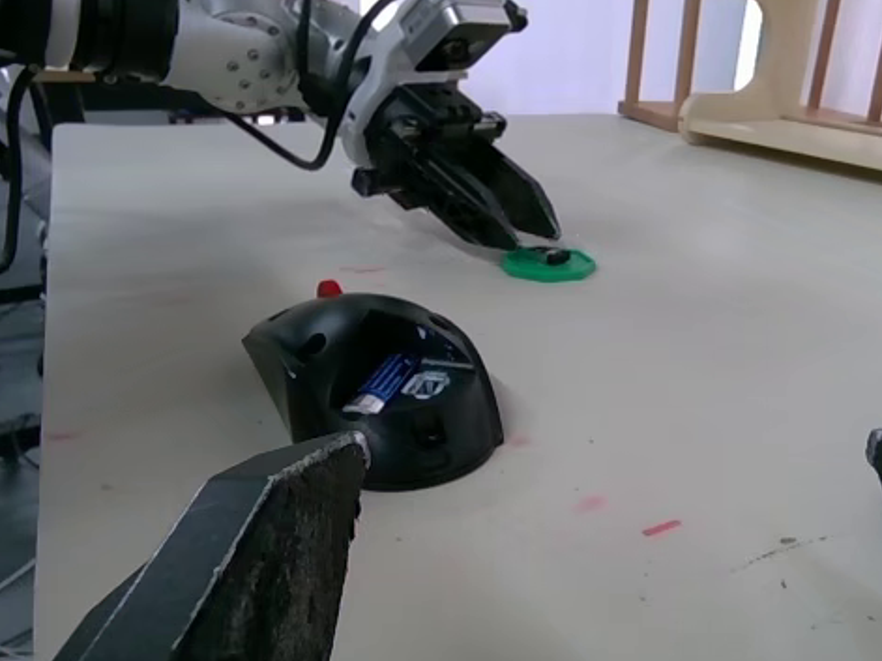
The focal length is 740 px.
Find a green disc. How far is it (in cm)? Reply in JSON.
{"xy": [545, 264], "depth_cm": 35.1}
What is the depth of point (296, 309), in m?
0.235
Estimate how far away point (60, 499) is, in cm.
18.0
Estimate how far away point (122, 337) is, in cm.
26.7
